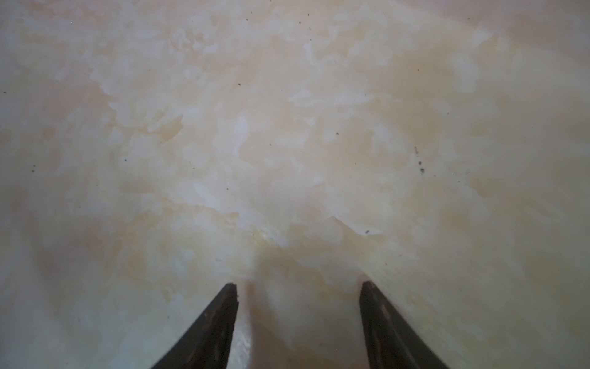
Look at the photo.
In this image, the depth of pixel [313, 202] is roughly 11.5 centimetres.
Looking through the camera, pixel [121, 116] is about 15.6 centimetres away.
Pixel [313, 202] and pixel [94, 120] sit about 18.2 centimetres from each other.
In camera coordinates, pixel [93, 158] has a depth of 15.0 centimetres.
